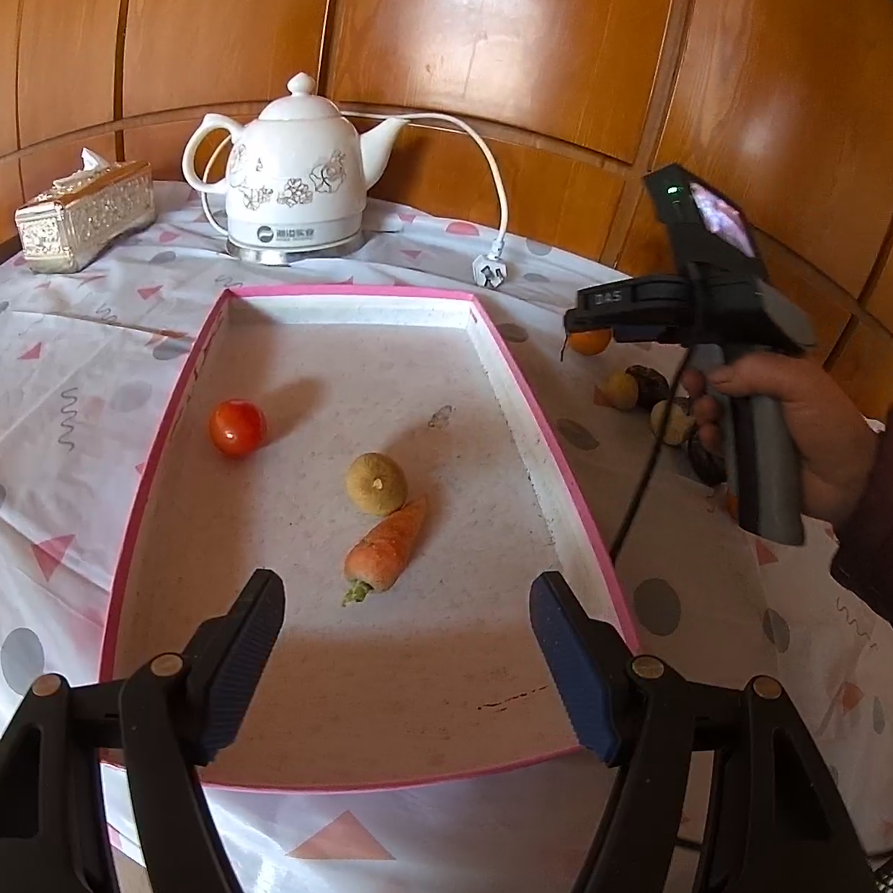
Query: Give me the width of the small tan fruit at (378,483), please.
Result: ~2.5 cm
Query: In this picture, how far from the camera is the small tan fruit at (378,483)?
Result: ~18.5 cm
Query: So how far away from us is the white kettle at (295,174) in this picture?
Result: ~33.3 cm
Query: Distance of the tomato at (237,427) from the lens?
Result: ~19.9 cm
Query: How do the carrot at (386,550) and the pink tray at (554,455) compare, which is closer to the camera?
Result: The carrot
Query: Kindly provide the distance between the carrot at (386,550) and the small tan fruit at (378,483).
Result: ~3.1 cm
